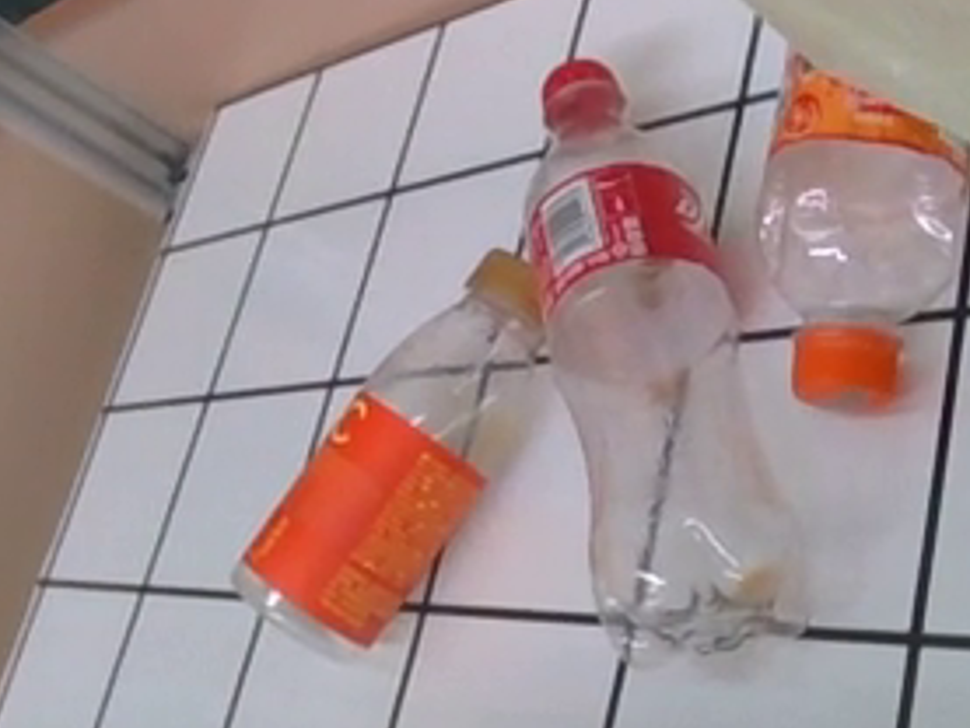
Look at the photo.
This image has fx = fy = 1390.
Q: Is the bottle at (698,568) narrow enough to fit between gripper fingers that open to 30 millimetres?
A: No.
Q: which way must the bottle travel sideways to end up centred in the photo?
A: left
